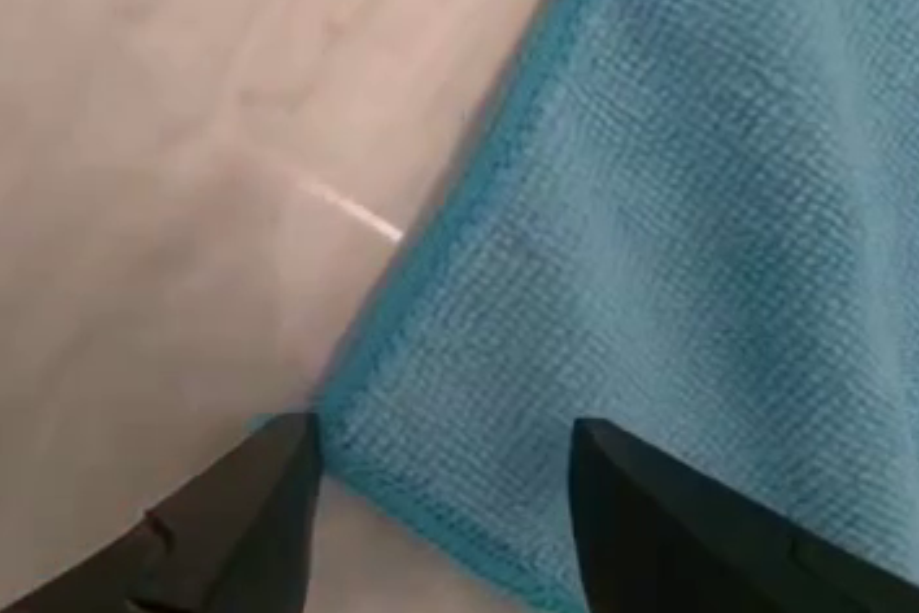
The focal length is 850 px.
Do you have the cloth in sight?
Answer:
Yes
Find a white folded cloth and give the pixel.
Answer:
I can't answer that: there isn't a white folded cloth in the photo.
